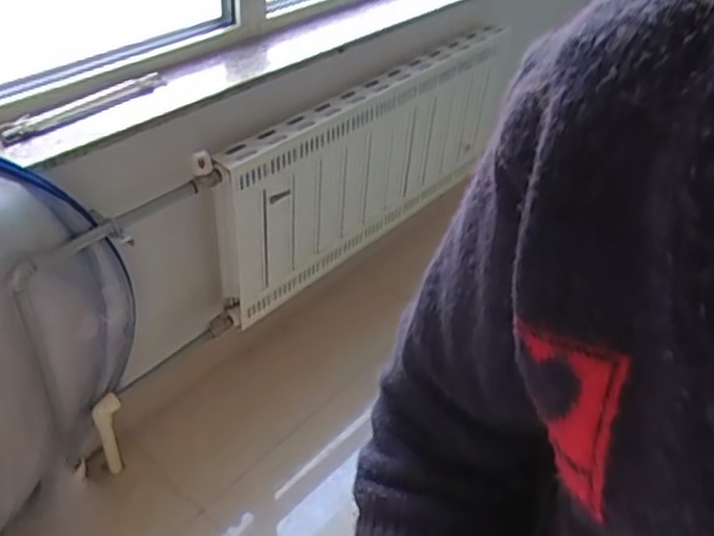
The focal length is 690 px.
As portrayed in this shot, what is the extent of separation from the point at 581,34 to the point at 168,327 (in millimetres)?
1328

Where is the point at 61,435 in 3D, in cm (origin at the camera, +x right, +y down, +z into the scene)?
(-58.2, 32.9, 135.0)

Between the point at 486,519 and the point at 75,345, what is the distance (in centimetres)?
105.5

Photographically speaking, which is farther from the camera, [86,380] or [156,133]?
[86,380]

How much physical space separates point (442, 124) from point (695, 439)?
166.7 cm

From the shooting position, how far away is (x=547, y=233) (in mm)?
240

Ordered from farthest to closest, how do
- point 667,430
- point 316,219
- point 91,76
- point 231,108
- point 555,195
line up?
1. point 316,219
2. point 231,108
3. point 91,76
4. point 555,195
5. point 667,430

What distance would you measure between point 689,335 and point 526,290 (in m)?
0.060

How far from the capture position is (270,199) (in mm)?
1436

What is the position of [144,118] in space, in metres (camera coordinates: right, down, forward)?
(-0.335, -0.235, 1.078)

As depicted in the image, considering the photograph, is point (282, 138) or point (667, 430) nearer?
point (667, 430)

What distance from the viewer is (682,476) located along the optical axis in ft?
0.680

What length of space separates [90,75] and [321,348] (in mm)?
1068

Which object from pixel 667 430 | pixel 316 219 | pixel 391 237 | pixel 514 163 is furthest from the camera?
pixel 391 237

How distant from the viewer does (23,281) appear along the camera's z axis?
3.423 ft

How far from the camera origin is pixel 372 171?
1.668m

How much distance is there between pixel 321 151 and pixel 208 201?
28.6 cm

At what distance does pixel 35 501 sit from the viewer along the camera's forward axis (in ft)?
4.389

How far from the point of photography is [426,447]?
16.19 inches

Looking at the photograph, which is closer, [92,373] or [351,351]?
[92,373]

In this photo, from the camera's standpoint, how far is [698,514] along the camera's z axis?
0.671 feet

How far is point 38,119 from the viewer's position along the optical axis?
104.3cm

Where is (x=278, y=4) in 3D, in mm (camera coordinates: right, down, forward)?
(-139, -468, 1219)
